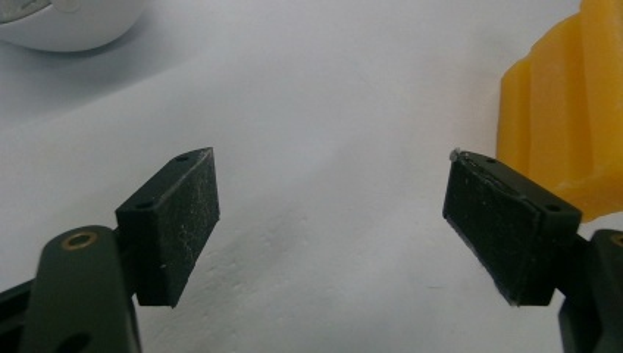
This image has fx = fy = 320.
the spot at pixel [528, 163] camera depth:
0.153 metres
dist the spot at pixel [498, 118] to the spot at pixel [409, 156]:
0.069 metres
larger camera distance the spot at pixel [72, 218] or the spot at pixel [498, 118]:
The spot at pixel [498, 118]
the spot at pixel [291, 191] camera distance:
0.156 metres
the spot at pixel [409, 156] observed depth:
0.175 metres
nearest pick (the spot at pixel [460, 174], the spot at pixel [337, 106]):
The spot at pixel [460, 174]
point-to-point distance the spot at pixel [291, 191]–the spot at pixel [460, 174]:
0.081 metres
